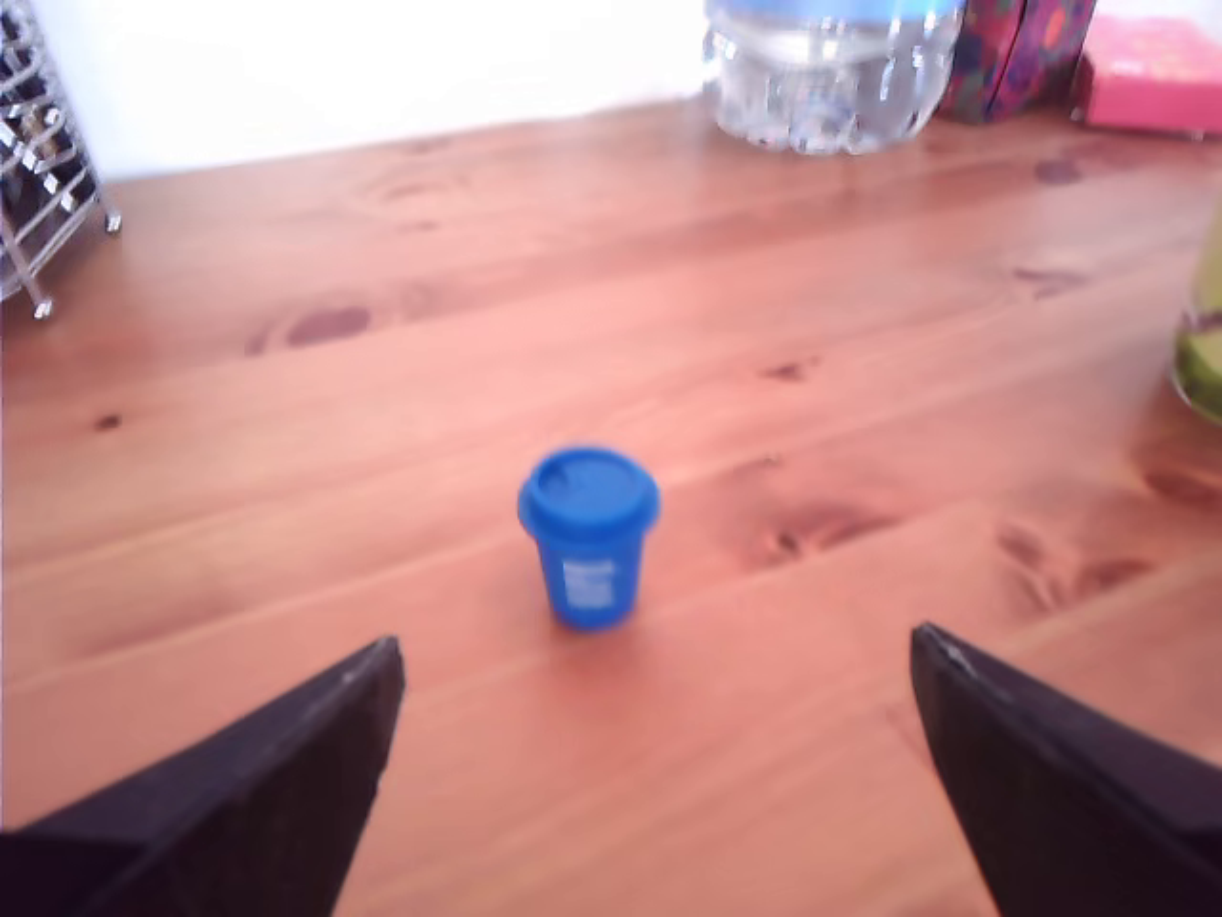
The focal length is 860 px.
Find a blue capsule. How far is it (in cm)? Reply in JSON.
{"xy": [585, 535], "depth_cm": 20.7}
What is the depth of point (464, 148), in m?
0.529
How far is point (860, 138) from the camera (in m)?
0.511
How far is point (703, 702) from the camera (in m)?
0.217
